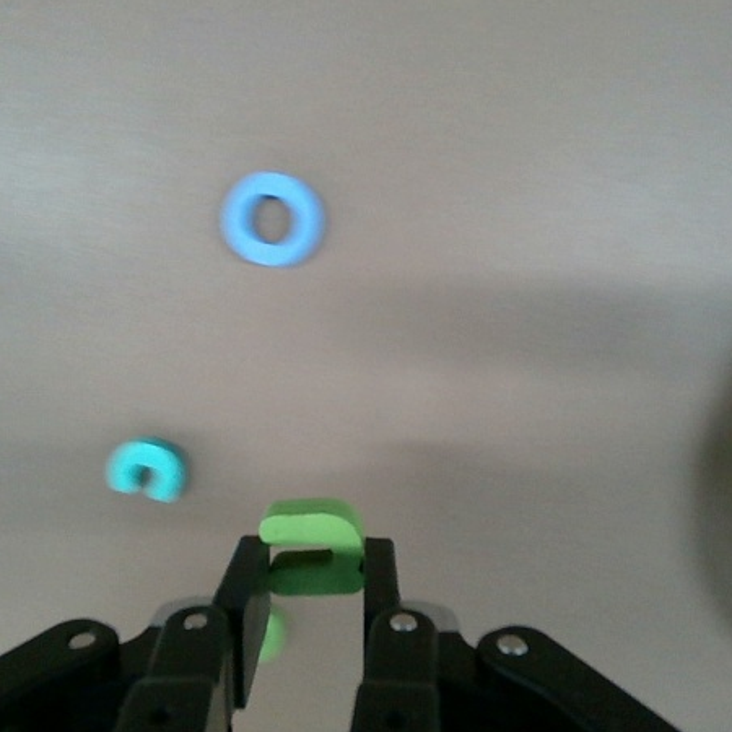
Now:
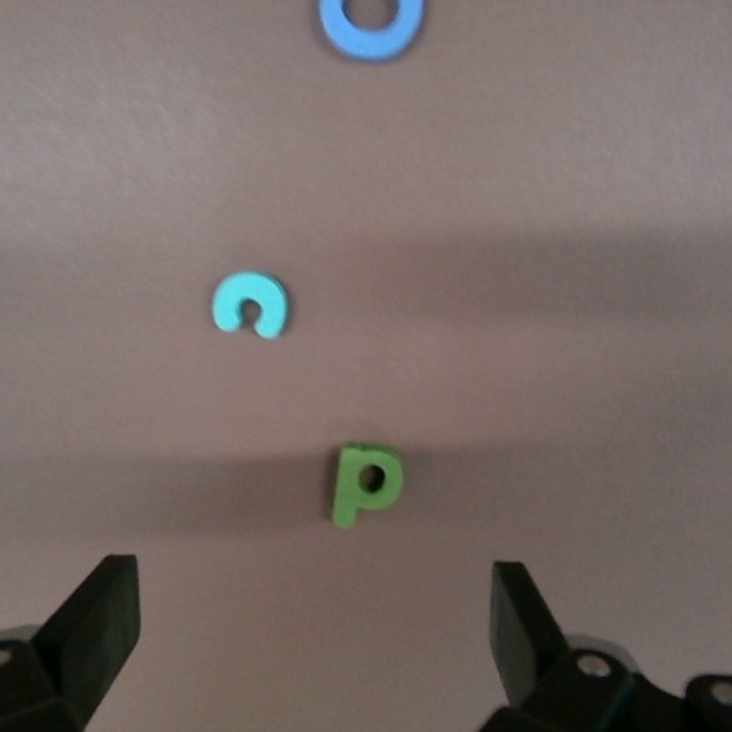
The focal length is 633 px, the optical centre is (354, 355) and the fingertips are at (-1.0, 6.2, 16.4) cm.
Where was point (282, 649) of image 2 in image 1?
out of view
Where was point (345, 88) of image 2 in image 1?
[245, 288]
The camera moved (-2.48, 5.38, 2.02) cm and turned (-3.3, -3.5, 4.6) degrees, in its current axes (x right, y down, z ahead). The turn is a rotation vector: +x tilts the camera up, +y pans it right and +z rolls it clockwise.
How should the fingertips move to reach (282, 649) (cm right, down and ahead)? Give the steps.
In image 1: out of view, so can't triangulate
Depth by eye: about 26.1 cm
Right of the camera: about -3.0 cm
Down from the camera: about 12.3 cm
Offset = (right, down, depth) - fingertips = (-3.0, 12.3, 26.1) - (-1.0, 6.2, 16.4) = (-2.0, 6.1, 9.7) cm
Between the fingers? no
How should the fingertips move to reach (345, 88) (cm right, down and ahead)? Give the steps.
In image 1: (245, 288)
Lens distortion: small
With the camera's turn undone = (245, 288) rotated by (3.3, 3.5, -4.6) degrees = (277, 259)
Shift in y = 259 - 88 = 171 px
Pixels from centre = 259 - 355 = -96 px
Depth = (focal length * move down - pixels from centre * move ahead) / shift = (633 * 5.38 - (-96) * 2.02) / 171 = (3405.54 - (-193.92)) / 171 = 3599.46 / 171 = 21.0 cm
Right of the camera = (x - centre x) * depth / focal length = (345 - 354) * 21.0 / 633 = -0.3 cm
Down from the camera = (y - centre y) * depth / focal length = (88 - 355) * 21.0 / 633 = -8.9 cm
Offset = (right, down, depth) - fingertips = (-0.3, -8.9, 21.0) - (-1.0, 6.2, 16.4) = (0.7, -15.1, 4.6) cm
Between the fingers? no
